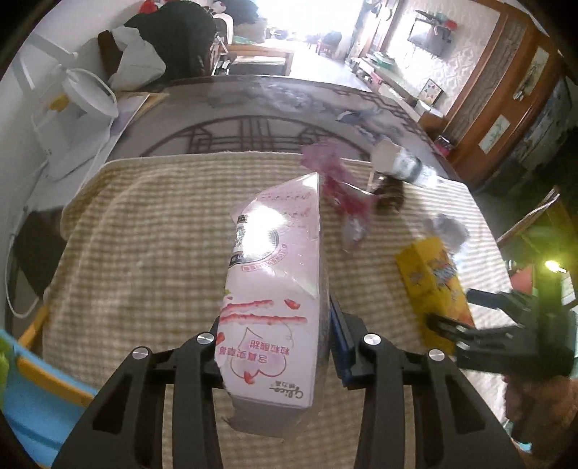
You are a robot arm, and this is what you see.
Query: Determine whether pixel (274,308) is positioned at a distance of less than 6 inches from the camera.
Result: Yes.
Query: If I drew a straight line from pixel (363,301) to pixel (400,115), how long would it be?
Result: Around 21.1 inches.
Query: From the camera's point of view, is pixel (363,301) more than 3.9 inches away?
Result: Yes.
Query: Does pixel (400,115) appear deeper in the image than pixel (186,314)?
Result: Yes.
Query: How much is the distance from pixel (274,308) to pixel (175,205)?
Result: Around 7.7 inches.
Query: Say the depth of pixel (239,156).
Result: Around 10.8 inches.
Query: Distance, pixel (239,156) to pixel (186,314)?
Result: Around 8.1 inches.
